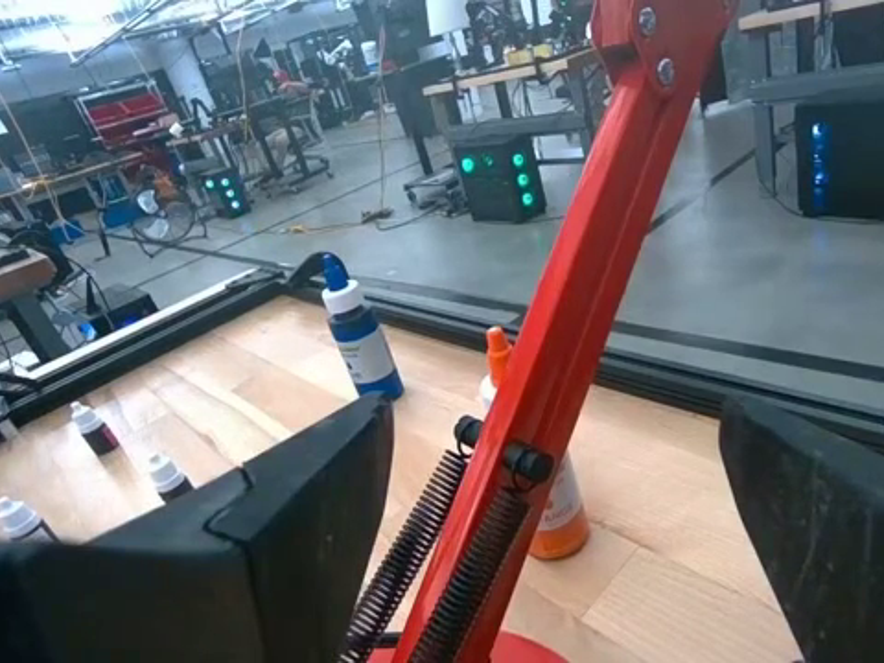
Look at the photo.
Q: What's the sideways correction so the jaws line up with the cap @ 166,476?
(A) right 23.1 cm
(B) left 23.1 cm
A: B
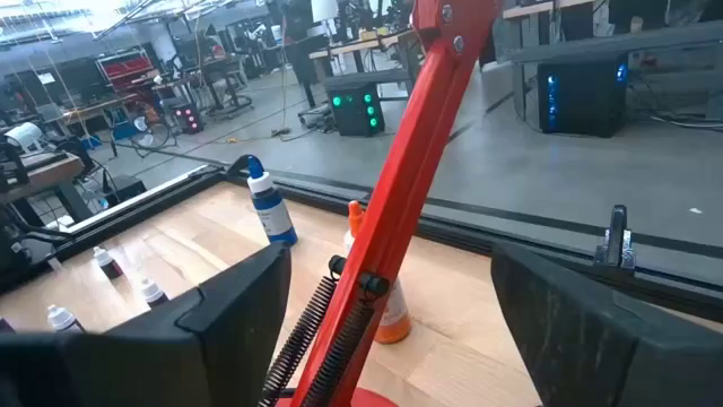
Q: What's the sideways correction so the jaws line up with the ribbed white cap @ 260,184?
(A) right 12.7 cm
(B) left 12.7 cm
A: B
